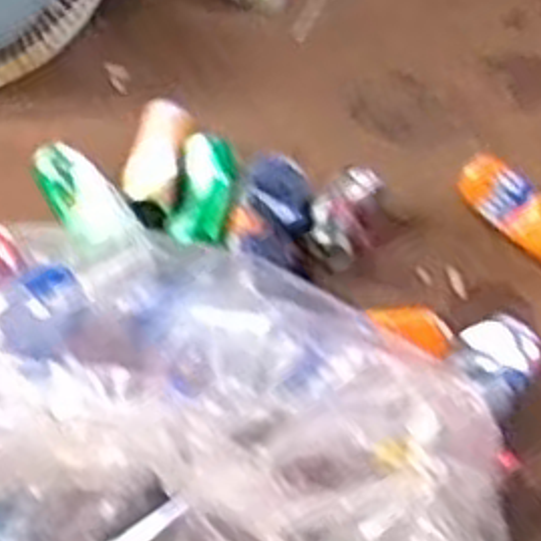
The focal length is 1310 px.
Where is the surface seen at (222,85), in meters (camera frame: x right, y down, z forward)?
(-0.058, -0.220, 1.551)

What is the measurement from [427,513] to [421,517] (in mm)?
14

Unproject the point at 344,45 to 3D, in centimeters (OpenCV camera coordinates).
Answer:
(8.9, -26.8, 154.7)

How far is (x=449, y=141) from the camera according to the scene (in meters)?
1.480

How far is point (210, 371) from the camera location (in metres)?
1.078

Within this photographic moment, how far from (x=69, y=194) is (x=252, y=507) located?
1.808ft

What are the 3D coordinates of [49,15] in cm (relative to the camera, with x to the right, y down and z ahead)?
(-24.5, -28.2, 143.2)

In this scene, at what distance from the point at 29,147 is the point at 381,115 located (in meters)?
0.401

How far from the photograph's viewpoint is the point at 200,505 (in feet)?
2.803

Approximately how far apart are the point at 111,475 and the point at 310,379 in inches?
8.81

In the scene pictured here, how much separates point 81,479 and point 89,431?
4.3 cm

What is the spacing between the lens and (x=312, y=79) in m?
1.545

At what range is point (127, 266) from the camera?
113.5cm

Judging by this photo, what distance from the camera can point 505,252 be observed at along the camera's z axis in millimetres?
1388

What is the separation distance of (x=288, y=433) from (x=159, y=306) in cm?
16.5

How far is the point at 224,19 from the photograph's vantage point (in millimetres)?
1549

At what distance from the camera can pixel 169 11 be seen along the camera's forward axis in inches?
60.15

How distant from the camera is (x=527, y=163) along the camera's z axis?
1.476 meters
